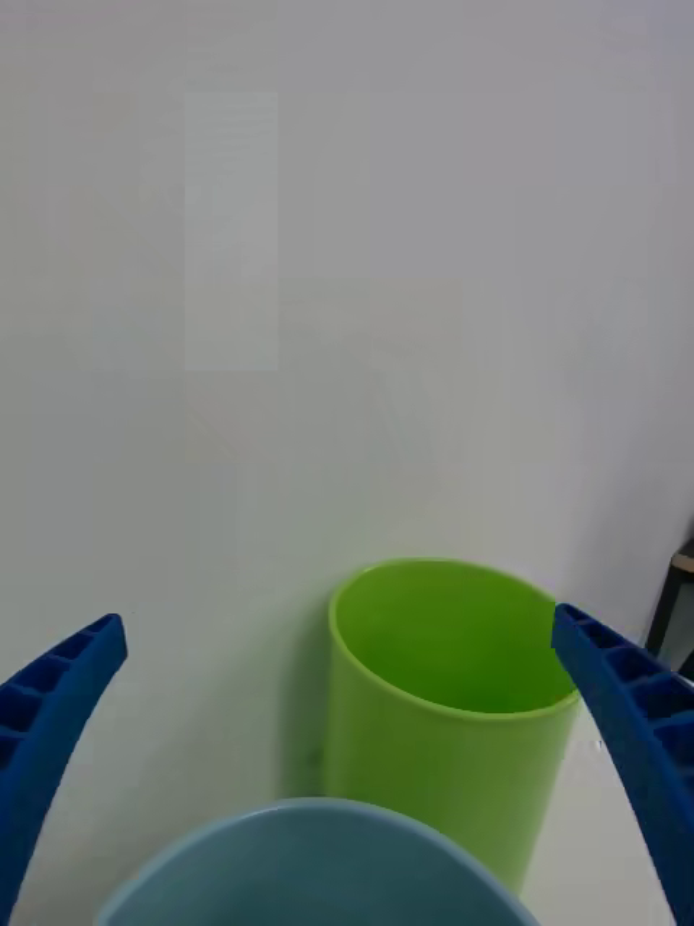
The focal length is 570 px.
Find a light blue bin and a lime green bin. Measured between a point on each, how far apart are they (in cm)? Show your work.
Light blue bin: at (311, 860), depth ~ 23.4 cm
Lime green bin: at (483, 738), depth ~ 29.0 cm
Difference in the image plane ~ 8.8 cm
Depth difference = 29.0 - 23.4 = 5.6 cm
Straight-line distance = sqrt(difference in the image plane**2 + depth difference**2) = sqrt(8.8**2 + 5.6**2) = 10.4 cm
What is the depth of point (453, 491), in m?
0.46
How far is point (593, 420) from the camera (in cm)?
61.3
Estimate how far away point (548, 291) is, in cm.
46.8
